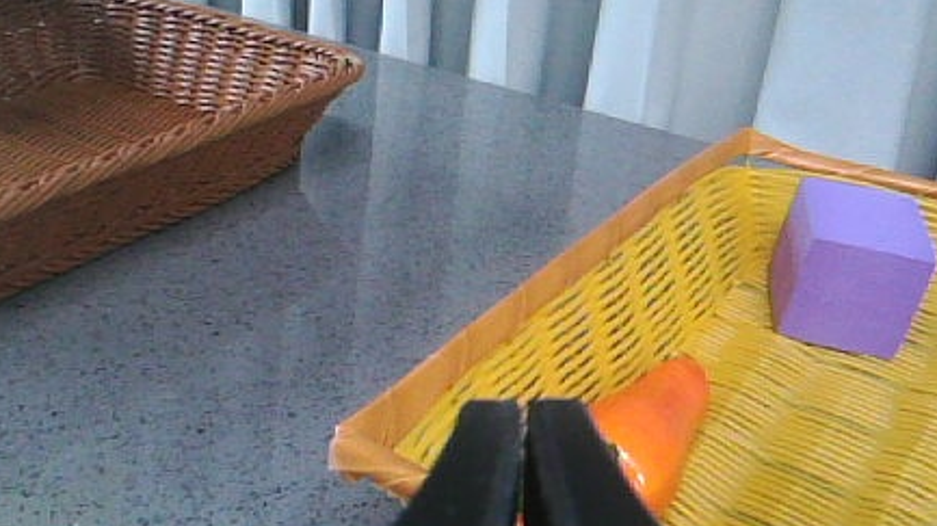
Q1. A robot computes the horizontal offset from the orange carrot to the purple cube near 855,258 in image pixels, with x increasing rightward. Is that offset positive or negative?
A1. positive

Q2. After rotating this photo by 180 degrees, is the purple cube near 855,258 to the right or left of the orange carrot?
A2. left

